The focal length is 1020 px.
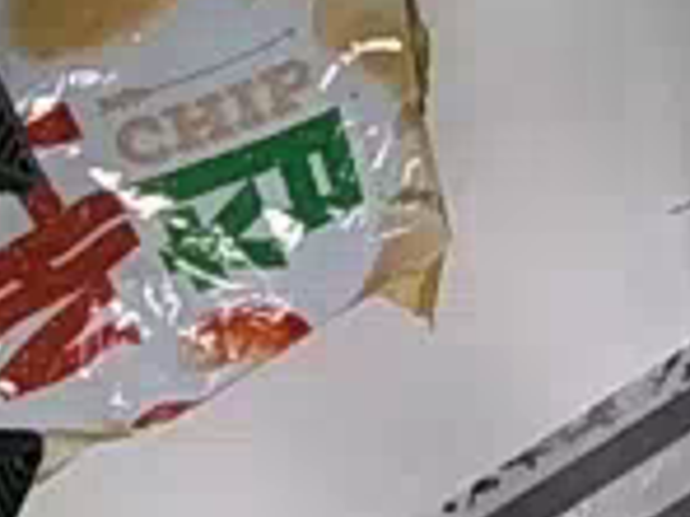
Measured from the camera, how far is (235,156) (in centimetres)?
23.1

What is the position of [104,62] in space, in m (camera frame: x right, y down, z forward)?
(-0.048, -0.039, 0.206)

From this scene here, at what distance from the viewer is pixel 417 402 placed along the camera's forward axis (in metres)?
0.465

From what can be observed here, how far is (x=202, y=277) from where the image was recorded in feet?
0.812

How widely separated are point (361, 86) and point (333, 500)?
30.8 centimetres

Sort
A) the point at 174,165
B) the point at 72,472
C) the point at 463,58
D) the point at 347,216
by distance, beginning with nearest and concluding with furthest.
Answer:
1. the point at 174,165
2. the point at 347,216
3. the point at 463,58
4. the point at 72,472

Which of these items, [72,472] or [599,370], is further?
[599,370]

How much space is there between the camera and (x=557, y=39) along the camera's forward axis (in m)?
0.339

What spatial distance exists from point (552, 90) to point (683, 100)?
0.070 metres

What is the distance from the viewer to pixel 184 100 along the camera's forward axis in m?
0.217

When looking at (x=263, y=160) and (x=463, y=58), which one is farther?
(x=463, y=58)

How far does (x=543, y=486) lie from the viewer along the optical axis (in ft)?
9.081

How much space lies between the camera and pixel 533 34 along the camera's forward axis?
0.333 metres

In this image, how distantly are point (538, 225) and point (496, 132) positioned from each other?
0.067 metres

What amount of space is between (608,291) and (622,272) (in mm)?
12

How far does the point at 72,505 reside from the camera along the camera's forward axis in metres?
0.397

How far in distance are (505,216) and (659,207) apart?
0.089 meters

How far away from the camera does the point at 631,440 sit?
282.5cm

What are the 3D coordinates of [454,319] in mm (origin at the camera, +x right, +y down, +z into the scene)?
(47, 26, 430)

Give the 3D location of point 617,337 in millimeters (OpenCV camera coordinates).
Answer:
(139, 41, 514)

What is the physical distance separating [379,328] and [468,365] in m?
0.070

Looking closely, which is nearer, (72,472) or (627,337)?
(72,472)

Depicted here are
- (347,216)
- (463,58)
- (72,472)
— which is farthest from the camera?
(72,472)
